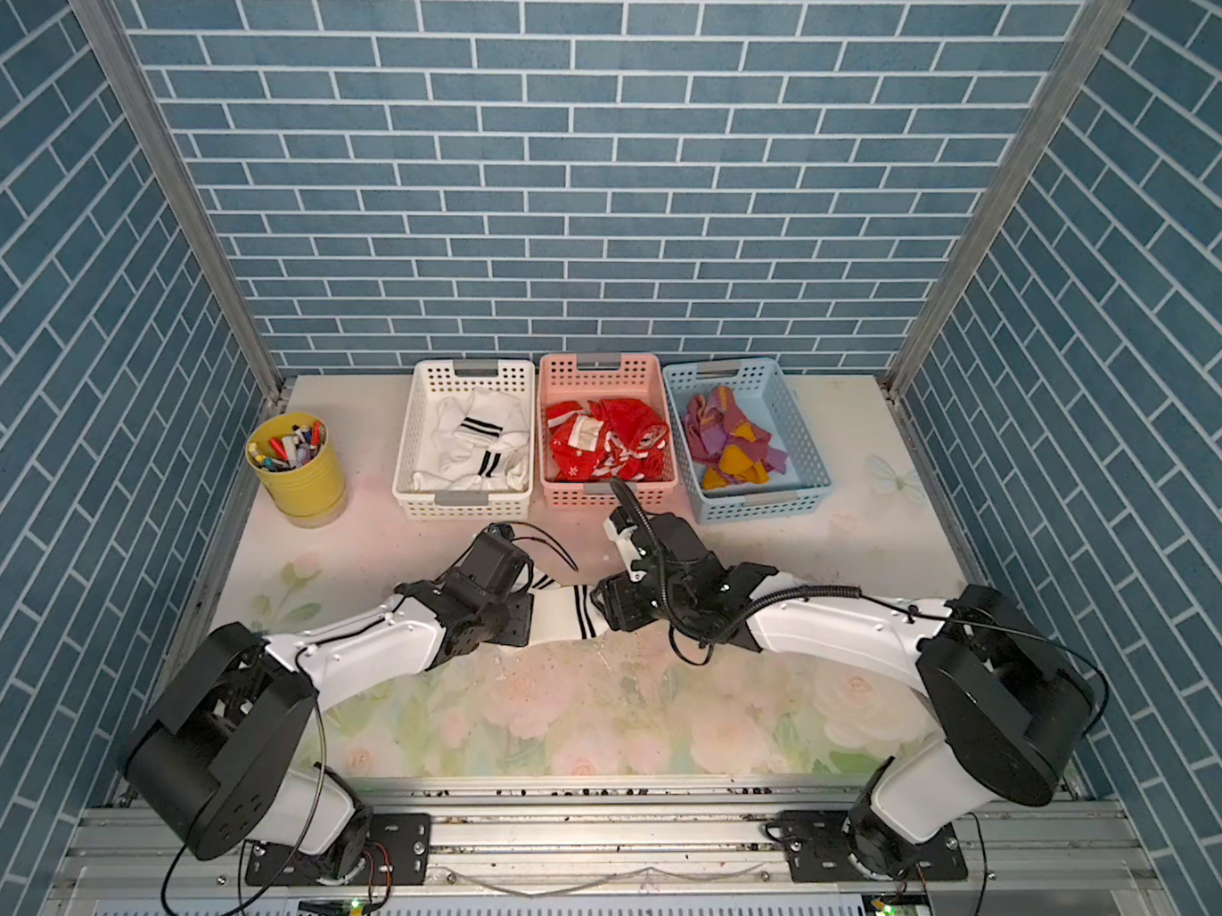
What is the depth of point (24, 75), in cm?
69.3
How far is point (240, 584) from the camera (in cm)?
98.3
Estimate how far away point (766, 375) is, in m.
1.179
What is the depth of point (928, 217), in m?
1.014
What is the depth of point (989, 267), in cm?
101.9
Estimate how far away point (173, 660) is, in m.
0.946
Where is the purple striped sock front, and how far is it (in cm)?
(731, 450), 104.5 cm
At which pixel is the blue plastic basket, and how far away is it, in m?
(758, 387), 1.197 m
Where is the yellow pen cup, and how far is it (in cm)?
(290, 453), 96.4 cm
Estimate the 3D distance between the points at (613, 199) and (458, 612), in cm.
65.1
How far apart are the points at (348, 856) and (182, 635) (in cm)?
48.0
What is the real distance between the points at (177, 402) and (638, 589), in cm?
73.0
